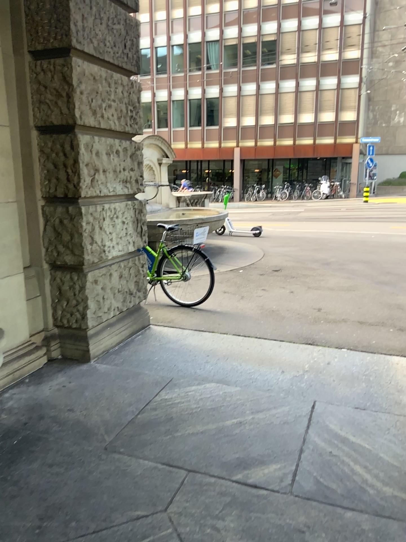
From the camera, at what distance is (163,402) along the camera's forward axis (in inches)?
112

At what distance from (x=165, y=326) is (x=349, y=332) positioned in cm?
173

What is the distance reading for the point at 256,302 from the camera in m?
4.99

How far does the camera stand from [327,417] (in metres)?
2.66

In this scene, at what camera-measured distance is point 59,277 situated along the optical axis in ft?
11.6

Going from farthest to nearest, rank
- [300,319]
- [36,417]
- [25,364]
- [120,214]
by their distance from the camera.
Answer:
[300,319], [120,214], [25,364], [36,417]

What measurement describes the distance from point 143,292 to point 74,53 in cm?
205

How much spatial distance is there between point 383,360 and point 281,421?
1.30 meters

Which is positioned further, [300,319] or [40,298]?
[300,319]

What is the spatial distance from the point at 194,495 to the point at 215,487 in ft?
0.36

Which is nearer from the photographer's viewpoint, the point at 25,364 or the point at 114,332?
the point at 25,364

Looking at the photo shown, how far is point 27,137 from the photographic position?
3238 millimetres

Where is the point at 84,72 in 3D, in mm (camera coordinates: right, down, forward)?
(-851, -1395, 3242)

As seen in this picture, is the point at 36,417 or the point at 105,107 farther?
the point at 105,107

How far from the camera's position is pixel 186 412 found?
2.70 m

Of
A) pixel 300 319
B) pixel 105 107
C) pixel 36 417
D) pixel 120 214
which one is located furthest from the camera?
pixel 300 319

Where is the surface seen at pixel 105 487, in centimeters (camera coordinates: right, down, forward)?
(-45, 102, 207)

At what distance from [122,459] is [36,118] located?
2.46 metres

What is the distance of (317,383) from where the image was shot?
3.10 m

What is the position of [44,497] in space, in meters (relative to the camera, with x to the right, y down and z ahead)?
(-0.71, 1.04, 2.01)

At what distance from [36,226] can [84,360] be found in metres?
1.09

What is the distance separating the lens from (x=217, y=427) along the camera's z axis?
255 centimetres

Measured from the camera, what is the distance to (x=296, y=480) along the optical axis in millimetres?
2115
